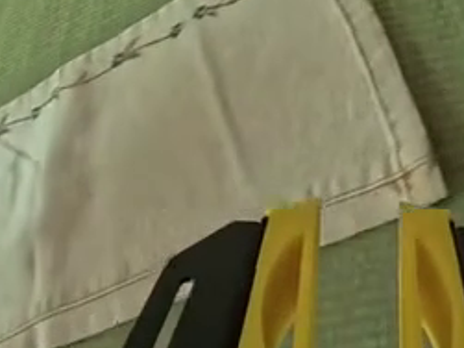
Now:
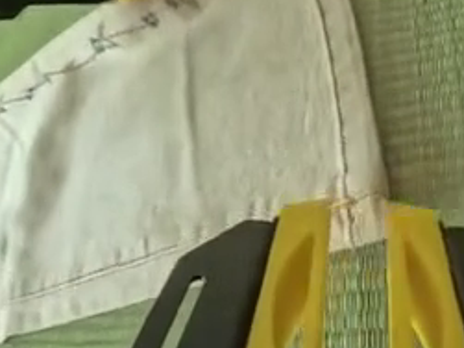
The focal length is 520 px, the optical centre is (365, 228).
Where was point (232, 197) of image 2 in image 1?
[287, 185]
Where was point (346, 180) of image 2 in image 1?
[400, 155]
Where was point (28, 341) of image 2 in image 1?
out of view
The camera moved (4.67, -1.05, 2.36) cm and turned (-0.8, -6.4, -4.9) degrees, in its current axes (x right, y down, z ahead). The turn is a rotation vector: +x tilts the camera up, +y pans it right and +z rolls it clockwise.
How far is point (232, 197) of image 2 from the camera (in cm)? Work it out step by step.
In image 1: (287, 185)
Lens distortion: small
Corrected for the turn = (287, 185) rotated by (0.8, 6.4, 4.9) degrees = (350, 174)
Disparity in x = 350 - 232 = 118 px
Pixels from centre = 350 - 365 = -15 px
Depth = (focal length · move right - pixels from centre · move ahead) / disparity = (520 · 4.67 - (-15) · 2.36) / 118 = (2428.4 - (-35.4)) / 118 = 2463.8 / 118 = 20.9 cm
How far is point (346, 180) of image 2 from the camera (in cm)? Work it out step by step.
In image 1: (400, 155)
Lens distortion: small
Corrected for the turn = (400, 155) rotated by (0.8, 6.4, 4.9) degrees = (466, 152)
Disparity in x = 466 - 346 = 120 px
Pixels from centre = 466 - 365 = 101 px
Depth = (focal length · move right - pixels from centre · move ahead) / disparity = (520 · 4.67 - 101 · 2.36) / 120 = (2428.4 - 238.36) / 120 = 2190.04 / 120 = 18.3 cm
